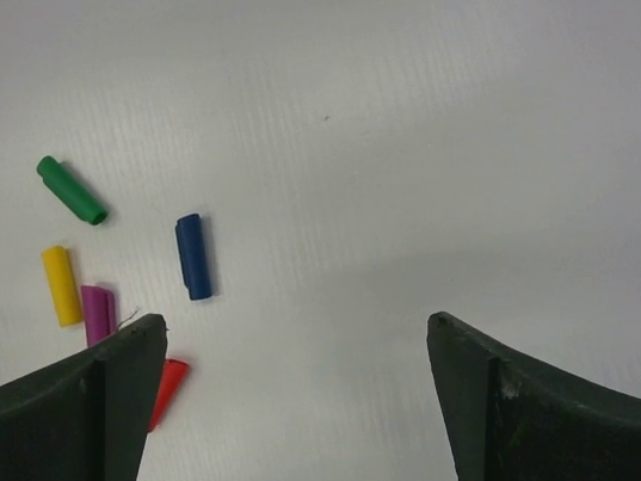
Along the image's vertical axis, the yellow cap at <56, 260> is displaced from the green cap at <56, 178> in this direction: down.
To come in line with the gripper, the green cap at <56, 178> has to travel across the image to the right.
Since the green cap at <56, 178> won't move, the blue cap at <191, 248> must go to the left in the image to meet it.
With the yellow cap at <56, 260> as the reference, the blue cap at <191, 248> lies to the right in the picture.
